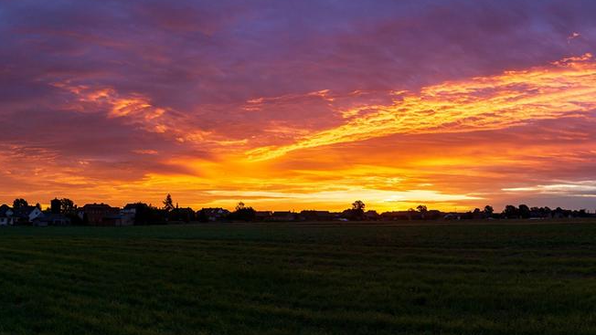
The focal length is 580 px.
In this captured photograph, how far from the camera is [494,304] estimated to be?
46.2 feet

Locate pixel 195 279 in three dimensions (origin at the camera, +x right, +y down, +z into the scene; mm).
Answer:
(-3374, 3999, 21384)

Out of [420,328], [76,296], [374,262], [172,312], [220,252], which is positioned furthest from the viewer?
[220,252]

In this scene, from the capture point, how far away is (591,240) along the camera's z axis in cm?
3808

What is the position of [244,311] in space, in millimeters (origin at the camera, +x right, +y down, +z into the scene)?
(-1199, 3610, 14801)

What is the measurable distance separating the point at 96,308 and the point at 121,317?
5.80 ft

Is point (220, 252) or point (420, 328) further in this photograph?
point (220, 252)

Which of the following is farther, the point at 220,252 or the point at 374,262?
the point at 220,252

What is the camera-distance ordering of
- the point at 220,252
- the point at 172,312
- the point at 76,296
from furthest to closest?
the point at 220,252 → the point at 76,296 → the point at 172,312

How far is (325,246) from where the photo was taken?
39053mm

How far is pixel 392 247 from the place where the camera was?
118 ft

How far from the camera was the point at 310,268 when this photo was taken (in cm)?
2333

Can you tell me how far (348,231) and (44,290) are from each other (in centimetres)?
5489

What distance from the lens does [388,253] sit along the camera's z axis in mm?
31077

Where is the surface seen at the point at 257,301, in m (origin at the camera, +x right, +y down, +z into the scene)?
(-0.98, 3.68, 16.16)

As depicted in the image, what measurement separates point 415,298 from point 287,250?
66.1ft

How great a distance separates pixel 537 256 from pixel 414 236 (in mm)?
24294

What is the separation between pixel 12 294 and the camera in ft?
65.0

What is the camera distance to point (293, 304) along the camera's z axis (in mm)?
15496

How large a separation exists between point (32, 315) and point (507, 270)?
50.7 feet

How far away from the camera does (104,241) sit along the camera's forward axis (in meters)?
51.1

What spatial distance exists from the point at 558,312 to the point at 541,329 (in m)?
1.94
